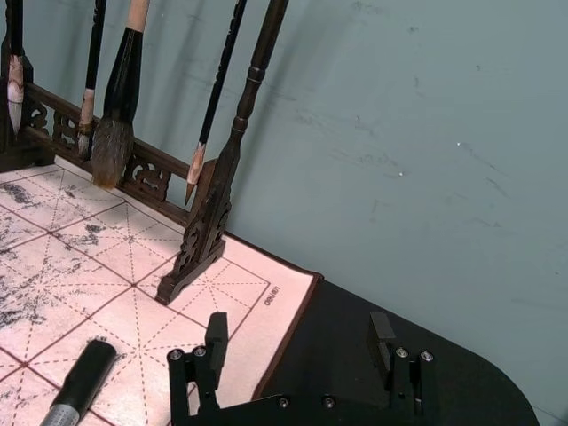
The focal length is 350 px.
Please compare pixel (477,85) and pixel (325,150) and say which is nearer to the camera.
pixel (477,85)
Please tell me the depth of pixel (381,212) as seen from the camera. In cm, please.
38.7
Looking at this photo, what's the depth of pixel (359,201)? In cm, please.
39.0
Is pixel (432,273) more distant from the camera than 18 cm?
Yes
